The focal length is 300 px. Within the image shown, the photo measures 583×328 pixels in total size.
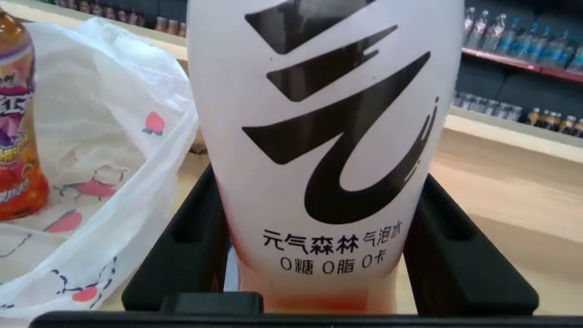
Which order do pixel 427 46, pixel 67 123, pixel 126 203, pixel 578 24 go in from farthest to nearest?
pixel 578 24 → pixel 67 123 → pixel 126 203 → pixel 427 46

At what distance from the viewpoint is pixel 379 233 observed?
0.078 meters

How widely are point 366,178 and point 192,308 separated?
4.6cm

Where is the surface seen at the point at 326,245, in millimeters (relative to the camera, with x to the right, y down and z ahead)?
(10, 21, 76)

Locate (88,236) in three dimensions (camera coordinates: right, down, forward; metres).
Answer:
(-0.140, 0.051, 0.207)

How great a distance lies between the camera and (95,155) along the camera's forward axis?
1.345ft

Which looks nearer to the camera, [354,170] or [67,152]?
[354,170]

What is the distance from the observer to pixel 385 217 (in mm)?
76

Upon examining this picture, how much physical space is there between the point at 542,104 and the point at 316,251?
2.184 m

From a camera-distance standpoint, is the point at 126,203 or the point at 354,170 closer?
the point at 354,170

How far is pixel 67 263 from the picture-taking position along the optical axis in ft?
0.671

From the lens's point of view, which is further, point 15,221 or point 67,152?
point 67,152

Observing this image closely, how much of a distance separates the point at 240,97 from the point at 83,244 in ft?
0.686

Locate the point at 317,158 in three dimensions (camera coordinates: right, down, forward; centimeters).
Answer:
(0.6, -0.1, 6.4)

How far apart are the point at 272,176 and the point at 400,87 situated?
3.3 centimetres

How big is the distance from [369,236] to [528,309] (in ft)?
0.118

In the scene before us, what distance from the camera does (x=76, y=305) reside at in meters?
0.220

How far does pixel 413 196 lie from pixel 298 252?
0.034 metres

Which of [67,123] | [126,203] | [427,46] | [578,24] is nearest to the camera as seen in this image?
[427,46]

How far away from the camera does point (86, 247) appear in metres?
0.209

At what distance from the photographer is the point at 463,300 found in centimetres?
6.5

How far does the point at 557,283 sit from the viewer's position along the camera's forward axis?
1.414 feet

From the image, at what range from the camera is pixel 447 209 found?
0.090m
